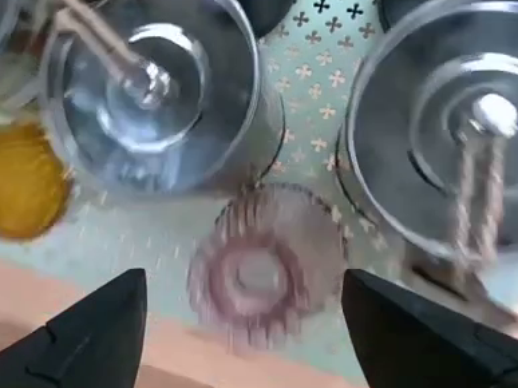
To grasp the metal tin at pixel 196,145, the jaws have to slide left.
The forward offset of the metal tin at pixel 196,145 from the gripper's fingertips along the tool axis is 4.0 cm.
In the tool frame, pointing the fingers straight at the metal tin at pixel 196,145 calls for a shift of 1.6 cm to the left and 2.7 cm up.
